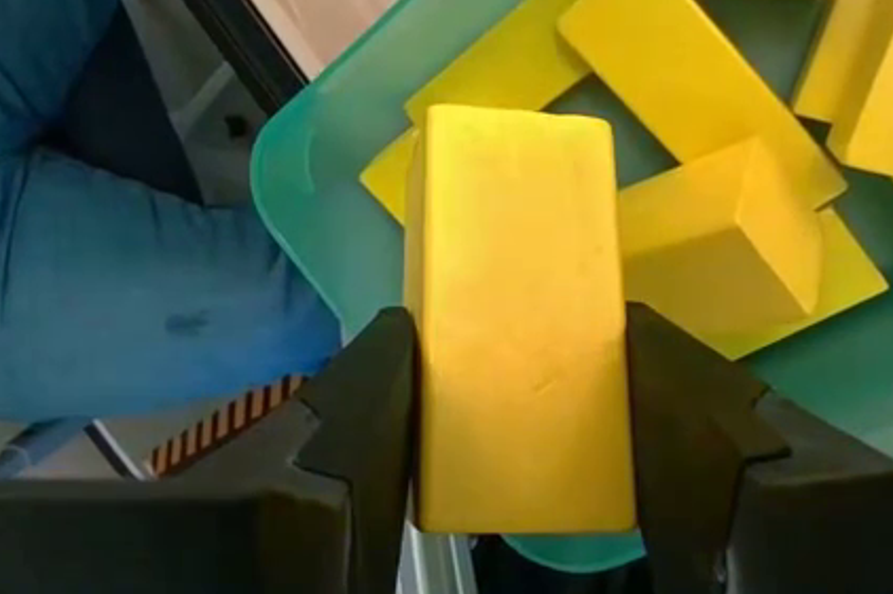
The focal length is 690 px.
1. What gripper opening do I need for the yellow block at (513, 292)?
Around 29 mm
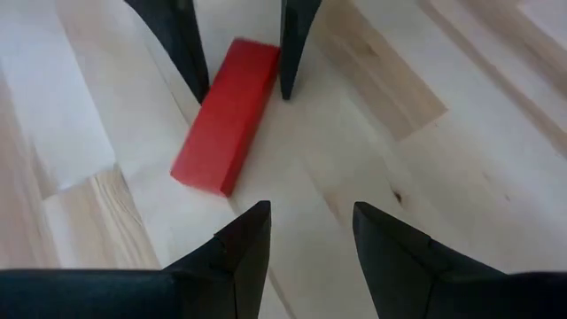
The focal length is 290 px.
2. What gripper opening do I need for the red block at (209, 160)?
Around 32 mm
